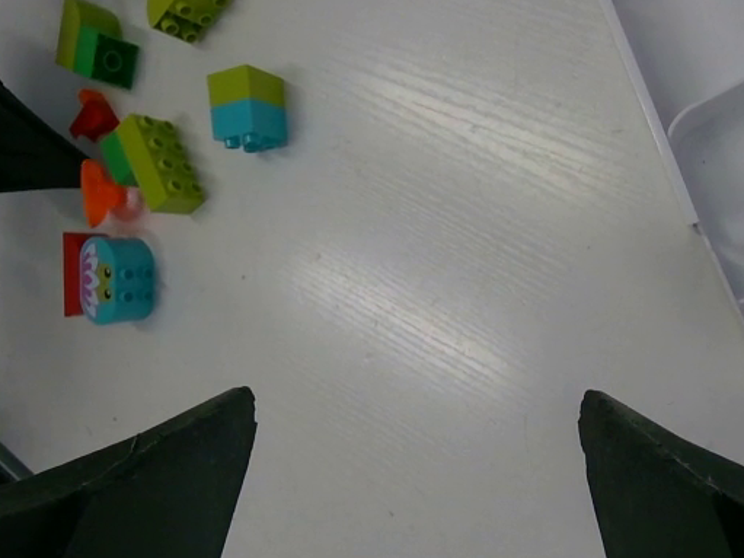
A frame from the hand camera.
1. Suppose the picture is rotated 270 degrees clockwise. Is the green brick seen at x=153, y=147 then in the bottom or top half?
bottom
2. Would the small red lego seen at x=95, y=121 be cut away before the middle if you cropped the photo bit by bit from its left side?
yes
